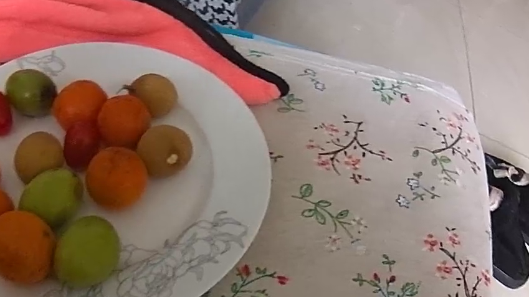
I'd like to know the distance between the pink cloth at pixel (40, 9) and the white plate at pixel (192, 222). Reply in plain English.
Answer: My estimate is 20.0 centimetres.
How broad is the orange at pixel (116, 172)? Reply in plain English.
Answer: About 3.0 centimetres, judging by the image.
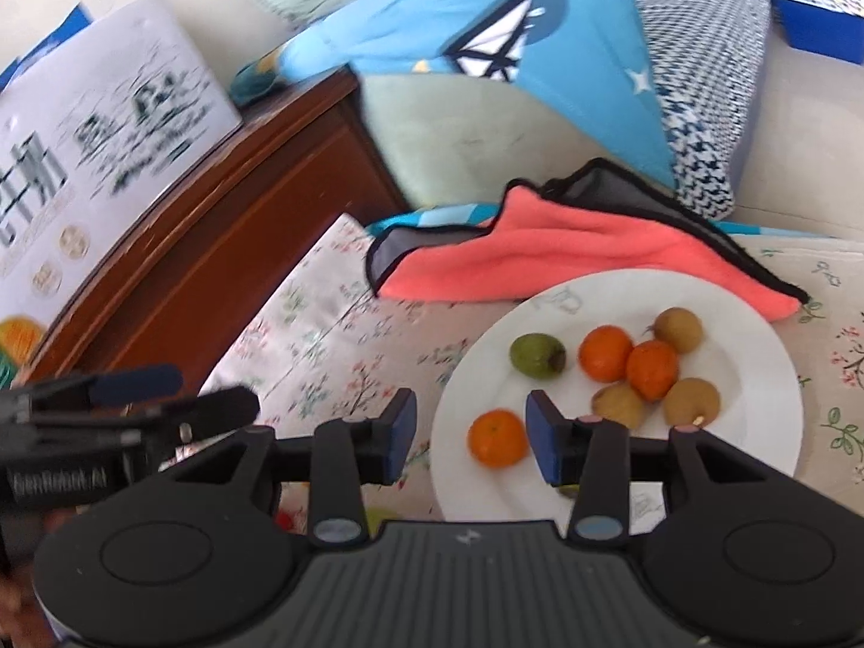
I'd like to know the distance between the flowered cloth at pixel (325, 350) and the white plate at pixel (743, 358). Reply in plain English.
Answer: My estimate is 32.4 centimetres.
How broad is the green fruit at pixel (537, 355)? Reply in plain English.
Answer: About 3.3 centimetres, judging by the image.
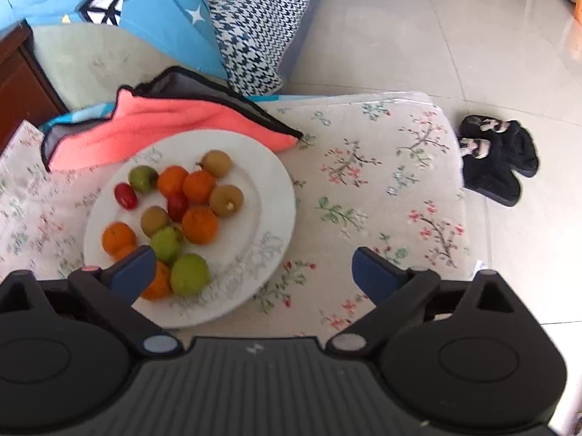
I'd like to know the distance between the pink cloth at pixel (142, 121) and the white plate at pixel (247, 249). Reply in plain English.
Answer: My estimate is 20.0 centimetres.
